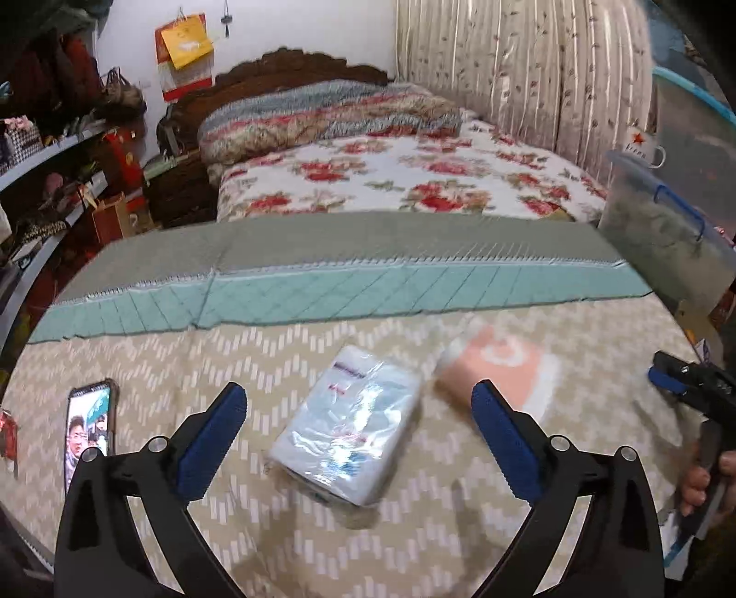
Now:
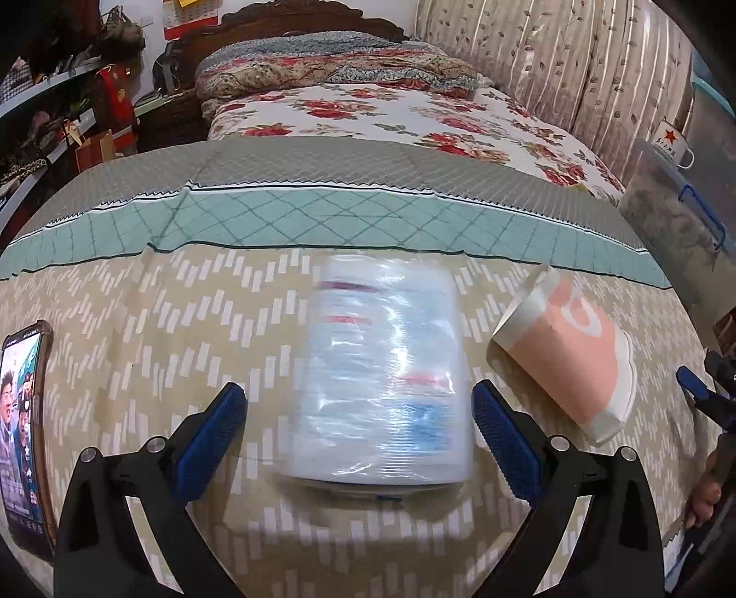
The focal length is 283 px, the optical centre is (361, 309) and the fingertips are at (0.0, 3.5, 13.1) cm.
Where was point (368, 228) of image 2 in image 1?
[350, 302]
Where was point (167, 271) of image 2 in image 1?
[208, 344]
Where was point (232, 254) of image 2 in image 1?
[253, 330]
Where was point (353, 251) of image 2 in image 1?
[338, 322]
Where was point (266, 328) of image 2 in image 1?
[281, 380]
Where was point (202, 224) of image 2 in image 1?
[229, 306]
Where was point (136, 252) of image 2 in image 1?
[181, 328]
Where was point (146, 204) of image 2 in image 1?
[180, 288]
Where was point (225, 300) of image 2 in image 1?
[252, 363]
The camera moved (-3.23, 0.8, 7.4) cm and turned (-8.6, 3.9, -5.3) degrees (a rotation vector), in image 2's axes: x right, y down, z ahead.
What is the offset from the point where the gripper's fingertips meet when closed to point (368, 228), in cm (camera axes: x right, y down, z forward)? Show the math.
Same point in image 1: (350, 302)
Lens distortion: small
With the camera's turn undone = (350, 302) rotated by (8.6, -3.9, 5.3) degrees = (333, 257)
Parallax in x = 333 - 368 = -35 px
Pixels from centre = 333 - 361 = -28 px
Depth = (focal length · move right - pixels from centre · move ahead) / parallax = (283 · (-3.23) - (-28) · 7.4) / (-35) = (-914.09 - (-207.2)) / (-35) = -706.89 / (-35) = 20.2 cm
Right of the camera ≈ 0.6 cm
Down from the camera ≈ -5.9 cm
Offset = (right, down, depth) - fingertips = (0.6, -5.9, 20.2) - (0.0, 3.5, 13.1) = (0.6, -9.4, 7.1) cm
Is that point where the fingertips would close? no
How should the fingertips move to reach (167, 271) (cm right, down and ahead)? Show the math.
Same point in image 1: (208, 344)
Lens distortion: too large to triangulate
Depth ≈ 14.8 cm
Right of the camera ≈ -12.3 cm
Down from the camera ≈ -2.4 cm
Offset = (right, down, depth) - fingertips = (-12.3, -2.4, 14.8) - (0.0, 3.5, 13.1) = (-12.3, -5.9, 1.7) cm
Is that point where the fingertips would close? no
